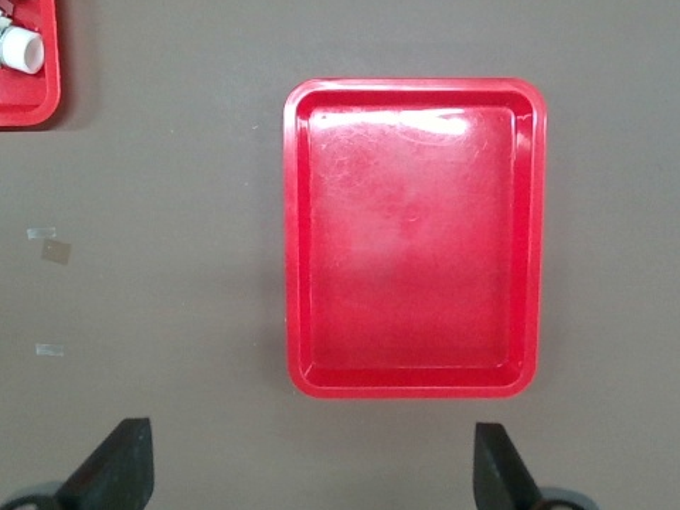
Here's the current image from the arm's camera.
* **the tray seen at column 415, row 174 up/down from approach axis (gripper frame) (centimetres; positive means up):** 7.4
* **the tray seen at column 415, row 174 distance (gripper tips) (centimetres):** 44.2
